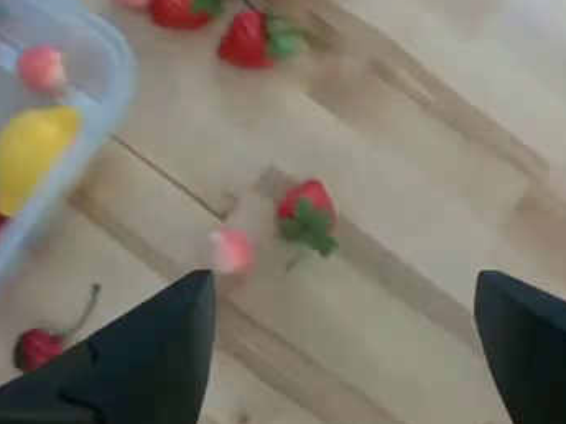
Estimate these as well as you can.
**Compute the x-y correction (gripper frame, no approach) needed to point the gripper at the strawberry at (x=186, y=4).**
left 7.7 cm, then up 5.6 cm

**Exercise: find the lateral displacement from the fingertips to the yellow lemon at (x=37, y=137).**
left 14.4 cm

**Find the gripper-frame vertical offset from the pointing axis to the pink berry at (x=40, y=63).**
up 2.7 cm

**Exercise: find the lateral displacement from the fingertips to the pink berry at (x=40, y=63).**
left 15.2 cm

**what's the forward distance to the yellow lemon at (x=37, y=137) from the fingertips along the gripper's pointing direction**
15.9 cm

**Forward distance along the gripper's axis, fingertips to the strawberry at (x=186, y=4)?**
21.1 cm

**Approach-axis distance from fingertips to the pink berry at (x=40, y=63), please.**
19.2 cm

